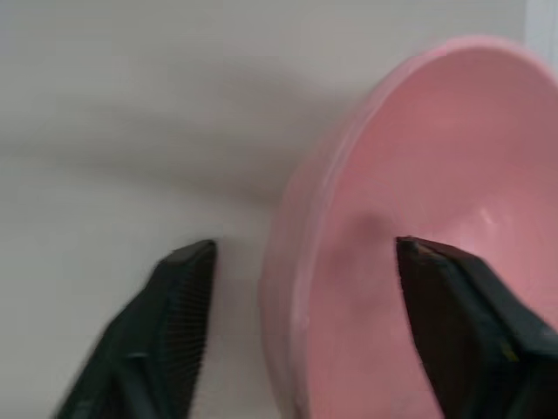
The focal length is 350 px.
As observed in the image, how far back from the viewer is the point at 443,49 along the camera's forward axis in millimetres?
79

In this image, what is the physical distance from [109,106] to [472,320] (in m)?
0.103

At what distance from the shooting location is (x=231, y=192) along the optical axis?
112 millimetres

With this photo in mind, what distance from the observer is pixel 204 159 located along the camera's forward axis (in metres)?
0.109

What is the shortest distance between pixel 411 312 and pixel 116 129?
0.095 metres

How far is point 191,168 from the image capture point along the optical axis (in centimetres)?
10.7

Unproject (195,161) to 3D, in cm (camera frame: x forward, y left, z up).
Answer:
(10.7, 2.5, 1.5)

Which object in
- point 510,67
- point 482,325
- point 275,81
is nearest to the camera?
point 482,325

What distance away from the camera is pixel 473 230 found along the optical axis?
0.136m

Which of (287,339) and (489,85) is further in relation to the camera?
(489,85)

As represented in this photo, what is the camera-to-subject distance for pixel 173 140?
0.342ft

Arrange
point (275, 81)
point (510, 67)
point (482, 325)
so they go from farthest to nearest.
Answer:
point (275, 81) > point (510, 67) > point (482, 325)

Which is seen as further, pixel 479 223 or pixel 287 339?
pixel 479 223

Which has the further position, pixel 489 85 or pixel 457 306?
pixel 489 85

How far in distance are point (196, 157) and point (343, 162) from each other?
0.187 ft

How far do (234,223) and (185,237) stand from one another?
1.6 centimetres

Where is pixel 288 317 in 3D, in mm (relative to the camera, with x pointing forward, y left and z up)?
(65, -3, -20)

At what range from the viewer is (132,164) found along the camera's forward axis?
99 millimetres

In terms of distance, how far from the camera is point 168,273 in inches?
3.00

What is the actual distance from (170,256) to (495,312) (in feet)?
0.235

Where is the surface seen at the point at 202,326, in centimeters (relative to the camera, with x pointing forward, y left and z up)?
(8.7, 1.8, -3.0)

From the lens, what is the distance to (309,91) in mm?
125
